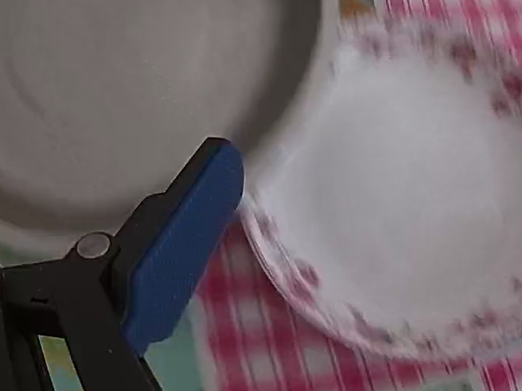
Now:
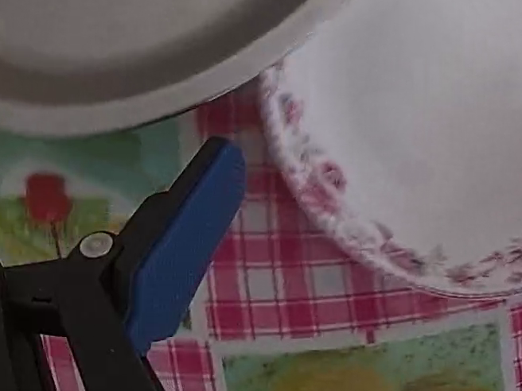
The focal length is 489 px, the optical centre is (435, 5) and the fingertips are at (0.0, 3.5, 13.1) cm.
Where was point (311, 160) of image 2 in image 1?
[290, 264]
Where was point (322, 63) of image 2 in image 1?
[287, 186]
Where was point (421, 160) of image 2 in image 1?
[381, 255]
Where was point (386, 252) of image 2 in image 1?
[361, 331]
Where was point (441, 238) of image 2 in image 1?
[406, 315]
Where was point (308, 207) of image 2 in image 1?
[292, 301]
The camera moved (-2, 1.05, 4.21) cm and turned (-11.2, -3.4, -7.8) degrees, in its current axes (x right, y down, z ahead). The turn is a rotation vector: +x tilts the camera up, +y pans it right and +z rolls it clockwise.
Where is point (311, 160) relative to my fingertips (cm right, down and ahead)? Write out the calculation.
Match in image 1: (290, 264)
Lens distortion: too large to triangulate
Estimated depth ≈ 16.6 cm
Right of the camera ≈ -4.4 cm
Down from the camera ≈ 5.6 cm
From the fingertips = (right, down, depth) - fingertips = (-4.4, 5.6, 16.6) - (0.0, 3.5, 13.1) = (-4.4, 2.1, 3.5) cm
If I closed now, would that point be between the fingertips? no
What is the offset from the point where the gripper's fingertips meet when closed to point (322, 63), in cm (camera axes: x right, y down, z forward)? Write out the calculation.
Match in image 1: (287, 186)
Lens distortion: too large to triangulate
Estimated depth ≈ 18.7 cm
Right of the camera = (x - centre x) · depth / focal length = (322 - 435) · 18.7 / 489 = -4.3 cm
Down from the camera = (y - centre y) · depth / focal length = (63 - 5) · 18.7 / 489 = 2.2 cm
From the fingertips = (right, down, depth) - fingertips = (-4.3, 2.2, 18.7) - (0.0, 3.5, 13.1) = (-4.3, -1.3, 5.6) cm
If I closed now, would that point be between the fingertips? no
